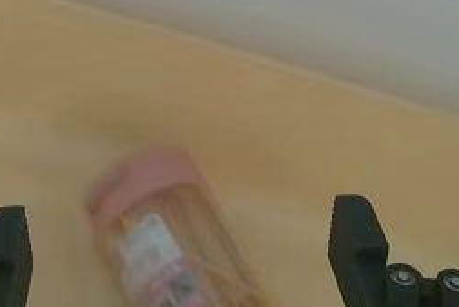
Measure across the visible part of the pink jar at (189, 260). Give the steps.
Real size ~ 4.6 cm
Edge pixels: (124, 299), (232, 236)
Apparent size = sqrt((232 - 124)**2 + (299 - 236)**2) = 125 px
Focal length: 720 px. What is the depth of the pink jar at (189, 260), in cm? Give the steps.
Distance = focal length * real size / apparent size = 720 * 4.6 / 125 = 26.5 cm
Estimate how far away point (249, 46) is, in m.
0.31
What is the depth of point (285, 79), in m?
0.28
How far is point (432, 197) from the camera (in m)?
0.28
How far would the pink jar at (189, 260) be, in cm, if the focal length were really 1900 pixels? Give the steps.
Distance = focal length * real size / apparent size = 1900 * 4.6 / 125 = 69.9 cm
